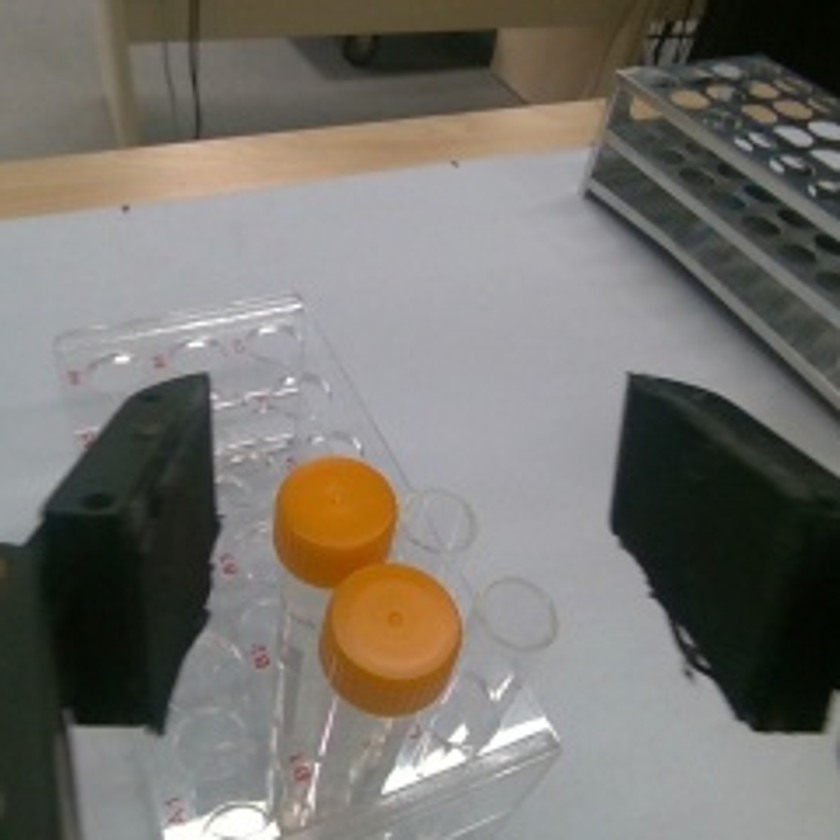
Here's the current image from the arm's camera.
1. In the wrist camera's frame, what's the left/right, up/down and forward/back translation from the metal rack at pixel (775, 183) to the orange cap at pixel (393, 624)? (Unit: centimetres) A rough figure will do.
18 left, 13 down, 22 back
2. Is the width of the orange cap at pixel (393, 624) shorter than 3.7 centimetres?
Yes.
